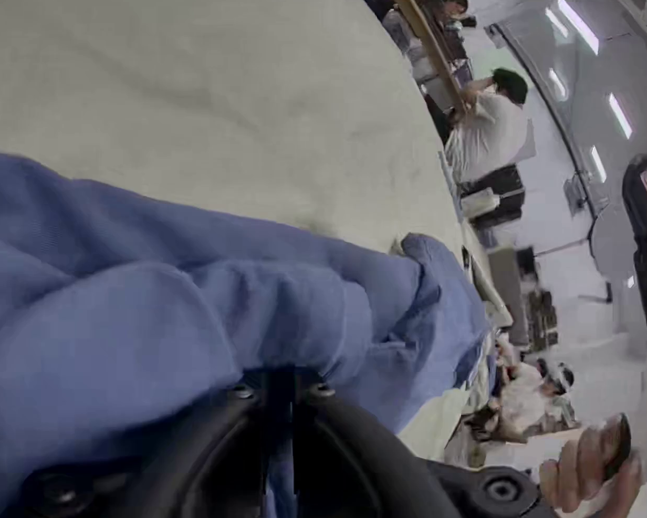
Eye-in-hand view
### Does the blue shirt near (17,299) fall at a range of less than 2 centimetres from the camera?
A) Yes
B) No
B

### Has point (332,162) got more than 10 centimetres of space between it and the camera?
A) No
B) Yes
B

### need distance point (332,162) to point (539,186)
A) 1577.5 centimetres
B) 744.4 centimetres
B

